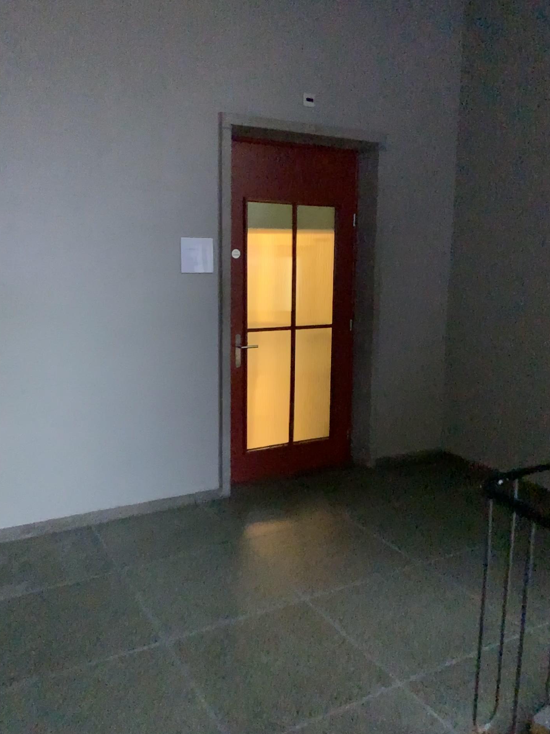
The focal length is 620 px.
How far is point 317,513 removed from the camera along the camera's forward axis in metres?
3.92

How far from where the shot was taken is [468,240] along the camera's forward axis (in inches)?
184

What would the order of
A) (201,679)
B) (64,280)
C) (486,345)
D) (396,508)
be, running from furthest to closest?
1. (486,345)
2. (396,508)
3. (64,280)
4. (201,679)

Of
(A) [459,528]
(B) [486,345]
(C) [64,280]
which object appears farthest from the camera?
(B) [486,345]

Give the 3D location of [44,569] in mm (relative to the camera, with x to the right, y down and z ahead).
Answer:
(-1164, 1019, 3135)

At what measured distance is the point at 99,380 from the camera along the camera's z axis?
363 cm

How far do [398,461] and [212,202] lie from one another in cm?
245

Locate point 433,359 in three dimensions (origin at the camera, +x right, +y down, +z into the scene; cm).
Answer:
(126, -6, 491)

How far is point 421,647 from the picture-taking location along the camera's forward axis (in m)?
2.54

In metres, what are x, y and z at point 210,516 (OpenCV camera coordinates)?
(-0.40, 0.92, 3.84)

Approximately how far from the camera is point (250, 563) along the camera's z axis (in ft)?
10.7

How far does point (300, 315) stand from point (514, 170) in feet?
5.81

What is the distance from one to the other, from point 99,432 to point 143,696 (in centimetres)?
173

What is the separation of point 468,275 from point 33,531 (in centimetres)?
348

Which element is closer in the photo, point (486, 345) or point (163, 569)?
point (163, 569)

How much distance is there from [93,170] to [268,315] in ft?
4.93

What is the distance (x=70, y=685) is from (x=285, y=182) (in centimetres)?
323

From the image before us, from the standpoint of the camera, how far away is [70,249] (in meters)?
3.42

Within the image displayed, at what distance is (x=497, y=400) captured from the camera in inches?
178

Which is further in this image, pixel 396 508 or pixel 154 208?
pixel 396 508

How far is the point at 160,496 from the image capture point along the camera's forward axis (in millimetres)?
3931

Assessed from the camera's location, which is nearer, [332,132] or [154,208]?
[154,208]

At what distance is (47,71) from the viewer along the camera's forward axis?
322 cm
